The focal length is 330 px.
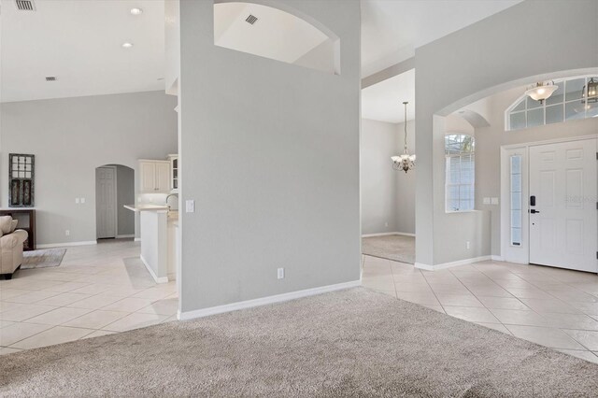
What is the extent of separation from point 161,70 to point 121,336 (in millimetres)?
6309

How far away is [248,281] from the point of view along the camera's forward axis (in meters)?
3.57

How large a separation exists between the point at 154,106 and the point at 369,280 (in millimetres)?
7556

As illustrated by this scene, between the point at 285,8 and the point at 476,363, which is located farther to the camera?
the point at 285,8

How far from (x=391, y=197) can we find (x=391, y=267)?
5.07 meters

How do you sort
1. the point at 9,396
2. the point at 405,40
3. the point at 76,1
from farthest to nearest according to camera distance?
the point at 405,40 → the point at 76,1 → the point at 9,396

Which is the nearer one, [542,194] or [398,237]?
[542,194]

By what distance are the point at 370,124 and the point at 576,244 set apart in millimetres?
5969

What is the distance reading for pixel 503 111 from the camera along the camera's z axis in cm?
600

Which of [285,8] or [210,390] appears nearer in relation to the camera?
[210,390]

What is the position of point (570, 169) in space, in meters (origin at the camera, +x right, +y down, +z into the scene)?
(4.26, -0.46, 5.23)

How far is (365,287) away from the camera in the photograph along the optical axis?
14.3 feet

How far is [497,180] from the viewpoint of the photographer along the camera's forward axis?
6059mm

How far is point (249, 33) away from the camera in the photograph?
540cm

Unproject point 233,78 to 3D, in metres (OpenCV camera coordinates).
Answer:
(-0.68, -1.25, 3.47)

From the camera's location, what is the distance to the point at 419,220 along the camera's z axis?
17.9 ft

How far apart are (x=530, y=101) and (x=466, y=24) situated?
2072 mm

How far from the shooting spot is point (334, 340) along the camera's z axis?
9.05 ft

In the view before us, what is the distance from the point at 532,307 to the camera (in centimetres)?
358

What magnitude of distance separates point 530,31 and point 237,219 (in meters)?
4.04

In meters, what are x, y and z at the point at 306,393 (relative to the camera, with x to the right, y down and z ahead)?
(0.04, 1.18, 2.01)

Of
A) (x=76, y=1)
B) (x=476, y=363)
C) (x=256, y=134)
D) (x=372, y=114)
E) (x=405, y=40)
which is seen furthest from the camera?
(x=372, y=114)

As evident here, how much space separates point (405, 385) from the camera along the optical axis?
2102 millimetres
